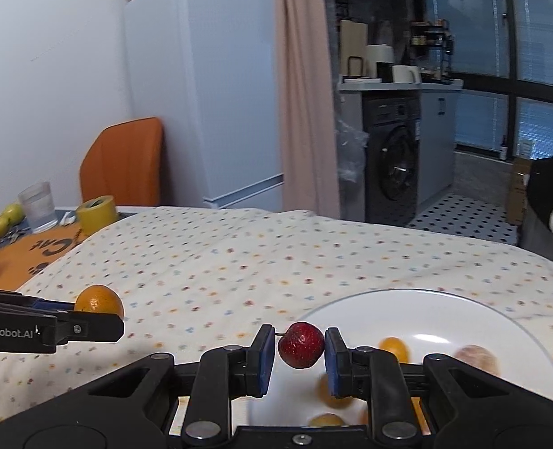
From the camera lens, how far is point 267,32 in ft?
3.45

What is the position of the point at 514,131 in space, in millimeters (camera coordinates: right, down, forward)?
(1757, -750, 1980)

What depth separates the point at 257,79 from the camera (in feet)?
3.54

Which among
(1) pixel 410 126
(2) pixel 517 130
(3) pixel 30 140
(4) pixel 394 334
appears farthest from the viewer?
(2) pixel 517 130

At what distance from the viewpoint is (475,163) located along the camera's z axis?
7.386ft

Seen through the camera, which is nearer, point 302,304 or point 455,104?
point 302,304

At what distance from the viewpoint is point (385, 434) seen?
5.0cm

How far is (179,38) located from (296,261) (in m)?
0.88

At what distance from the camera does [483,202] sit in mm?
2250

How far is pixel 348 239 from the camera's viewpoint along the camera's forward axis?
16.85 inches

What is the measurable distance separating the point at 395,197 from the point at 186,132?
1.26 metres

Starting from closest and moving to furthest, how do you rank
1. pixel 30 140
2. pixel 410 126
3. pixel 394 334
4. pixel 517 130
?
pixel 394 334, pixel 30 140, pixel 410 126, pixel 517 130

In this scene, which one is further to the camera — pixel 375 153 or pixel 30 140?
pixel 375 153

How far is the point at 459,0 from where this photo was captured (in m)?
1.94

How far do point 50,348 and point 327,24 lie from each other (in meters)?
1.35

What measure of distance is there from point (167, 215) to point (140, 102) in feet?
2.88

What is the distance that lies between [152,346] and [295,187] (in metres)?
1.05

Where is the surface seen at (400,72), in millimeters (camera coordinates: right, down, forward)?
(691, -892, 1692)

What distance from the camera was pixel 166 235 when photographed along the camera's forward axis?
505 mm

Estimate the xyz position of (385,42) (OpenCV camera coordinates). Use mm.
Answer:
(790, -1413, 2191)

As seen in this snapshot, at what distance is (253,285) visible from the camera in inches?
13.51

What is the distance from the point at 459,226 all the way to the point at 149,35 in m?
2.00

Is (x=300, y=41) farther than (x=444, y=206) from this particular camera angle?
No
